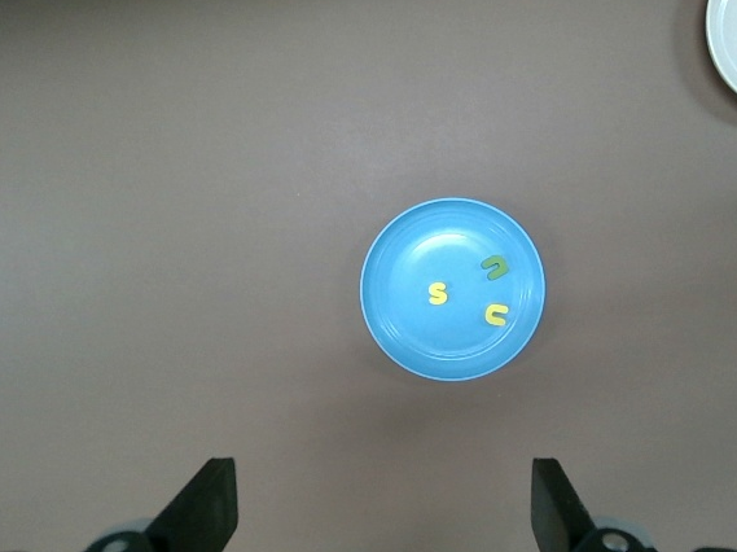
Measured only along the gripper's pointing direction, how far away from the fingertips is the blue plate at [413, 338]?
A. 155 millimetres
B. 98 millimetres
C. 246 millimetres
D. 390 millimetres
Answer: D
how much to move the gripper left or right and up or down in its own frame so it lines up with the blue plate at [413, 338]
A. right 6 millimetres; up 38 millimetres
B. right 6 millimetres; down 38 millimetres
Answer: B
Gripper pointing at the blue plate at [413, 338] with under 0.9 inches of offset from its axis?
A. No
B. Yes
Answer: A
